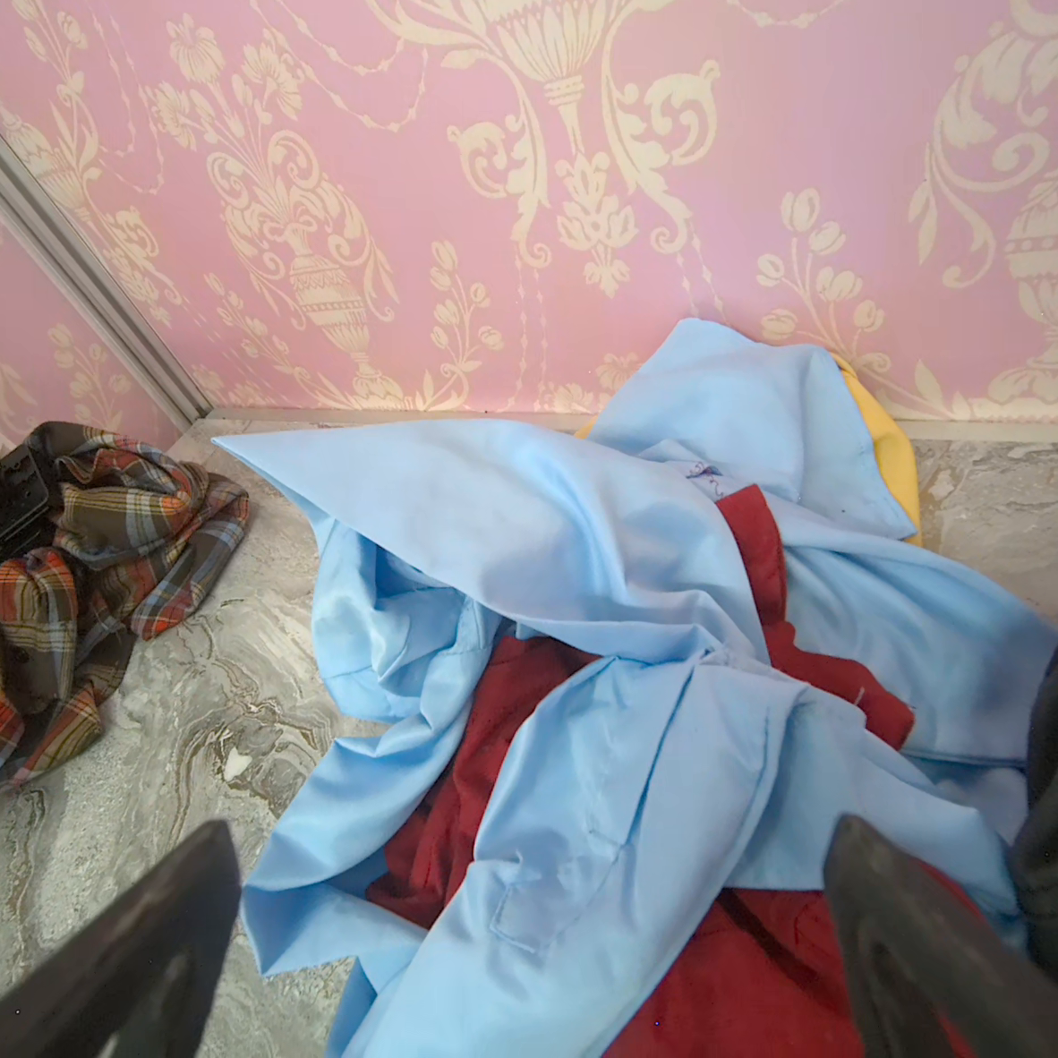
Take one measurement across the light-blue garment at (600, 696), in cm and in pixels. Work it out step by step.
True span ≈ 32.5 cm
Opposite edges: (315, 769), (1008, 594)
Apparent span = √((1008 − 315)² + (769 − 594)²) = 715 px
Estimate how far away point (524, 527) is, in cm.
26.0
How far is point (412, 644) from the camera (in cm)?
24.3
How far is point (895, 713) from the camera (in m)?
0.245
